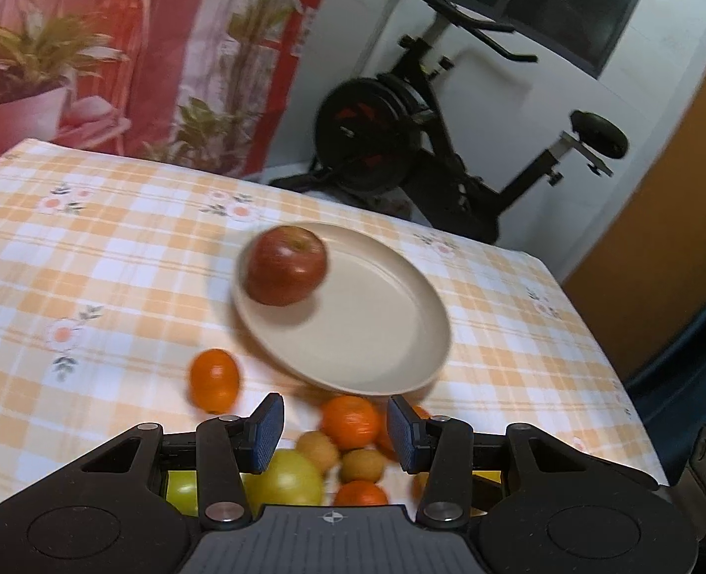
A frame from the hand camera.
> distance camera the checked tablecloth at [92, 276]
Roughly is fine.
25 cm
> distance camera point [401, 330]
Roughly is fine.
33 cm
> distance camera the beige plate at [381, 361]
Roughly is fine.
30 cm
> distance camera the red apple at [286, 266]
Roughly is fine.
26 cm
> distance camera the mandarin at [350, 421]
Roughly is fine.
22 cm
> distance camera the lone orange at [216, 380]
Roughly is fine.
20 cm
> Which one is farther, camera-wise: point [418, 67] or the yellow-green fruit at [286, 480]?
point [418, 67]
